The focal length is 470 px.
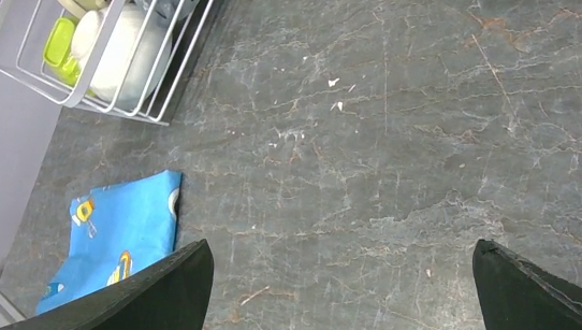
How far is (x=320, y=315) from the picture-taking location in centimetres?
33.8

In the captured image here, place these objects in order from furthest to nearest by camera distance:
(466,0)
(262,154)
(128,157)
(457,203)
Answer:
(128,157), (262,154), (466,0), (457,203)

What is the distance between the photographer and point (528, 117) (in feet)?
0.923

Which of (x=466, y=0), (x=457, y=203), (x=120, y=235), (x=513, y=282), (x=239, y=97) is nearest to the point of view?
(x=513, y=282)

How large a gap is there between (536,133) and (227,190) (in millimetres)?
275

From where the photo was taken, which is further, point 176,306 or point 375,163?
point 375,163

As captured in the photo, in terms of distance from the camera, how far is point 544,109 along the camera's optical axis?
276 mm

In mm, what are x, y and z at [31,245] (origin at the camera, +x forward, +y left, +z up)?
(674, 353, -112)

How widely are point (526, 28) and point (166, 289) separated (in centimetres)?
29.0

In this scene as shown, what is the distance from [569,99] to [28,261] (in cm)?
68.2

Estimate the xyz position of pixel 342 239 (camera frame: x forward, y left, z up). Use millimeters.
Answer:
(346, -39, -56)

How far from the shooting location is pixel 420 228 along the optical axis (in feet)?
1.009

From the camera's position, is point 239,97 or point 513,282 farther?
point 239,97

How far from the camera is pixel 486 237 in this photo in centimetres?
27.6

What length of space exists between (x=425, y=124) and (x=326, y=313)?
0.512 feet

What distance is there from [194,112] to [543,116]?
354mm

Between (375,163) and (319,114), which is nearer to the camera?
(375,163)

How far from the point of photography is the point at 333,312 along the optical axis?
33.3 cm

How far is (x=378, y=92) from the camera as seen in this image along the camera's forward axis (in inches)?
14.34

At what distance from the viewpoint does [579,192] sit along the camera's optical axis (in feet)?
0.817

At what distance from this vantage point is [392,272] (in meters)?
0.311

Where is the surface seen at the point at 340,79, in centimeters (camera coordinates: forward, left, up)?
(39.5, -4.3, 7.2)

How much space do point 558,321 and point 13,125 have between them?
843 millimetres
